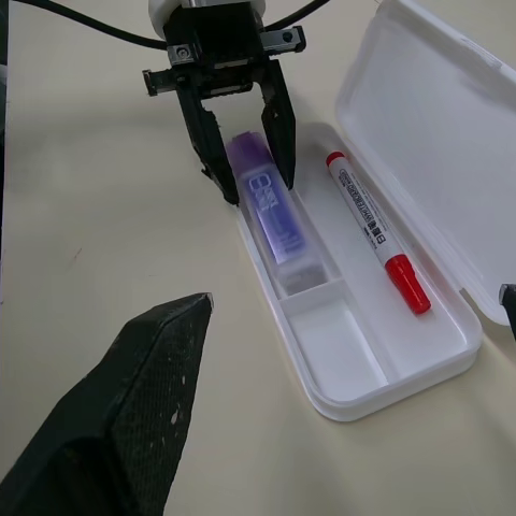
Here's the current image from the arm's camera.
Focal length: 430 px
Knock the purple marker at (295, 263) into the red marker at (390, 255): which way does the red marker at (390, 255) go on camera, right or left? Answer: Right.
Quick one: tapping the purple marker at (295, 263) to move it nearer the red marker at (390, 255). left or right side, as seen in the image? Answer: Left.
